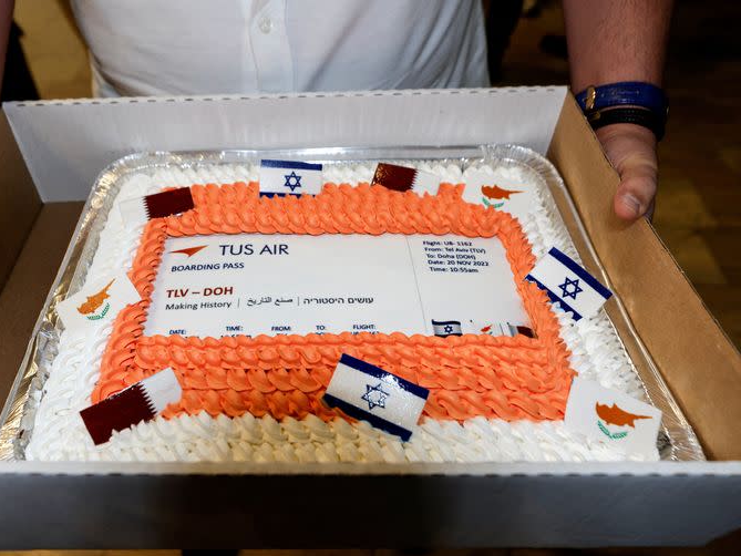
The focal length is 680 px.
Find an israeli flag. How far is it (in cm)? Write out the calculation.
Position in the image: (376, 397)
Edge pixels: (332, 377), (419, 417)
Apparent span = √((419 - 332)² + (417 - 377)²) = 96 px
Actual span ≈ 5.9 cm
Distance from the camera = focal length × actual span / apparent span = 680 × 5.9 / 96 = 41.8 cm
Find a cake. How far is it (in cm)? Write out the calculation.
Position in the image: (300, 364)
Edge pixels: (61, 338), (619, 342)
Apparent span = √((619 - 61)² + (342 - 338)²) = 558 px
Actual span ≈ 37.3 cm
Distance from the camera = focal length × actual span / apparent span = 680 × 37.3 / 558 = 45.5 cm
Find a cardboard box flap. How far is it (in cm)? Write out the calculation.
Position in the image: (269, 126)
Edge pixels: (21, 140), (557, 109)
Apparent span = √((557 - 21)² + (140 - 109)²) = 537 px
Actual span ≈ 45.0 cm
Distance from the camera = focal length × actual span / apparent span = 680 × 45.0 / 537 = 57.0 cm
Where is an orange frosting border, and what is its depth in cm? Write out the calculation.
Position in the image: (315, 356)
Edge pixels: (129, 306), (557, 329)
Apparent span = √((557 - 129)² + (329 - 306)²) = 429 px
Actual span ≈ 28.9 cm
Distance from the camera = focal length × actual span / apparent span = 680 × 28.9 / 429 = 45.8 cm
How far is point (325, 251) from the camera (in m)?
0.525
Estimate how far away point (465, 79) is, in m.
0.643
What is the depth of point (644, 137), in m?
0.515
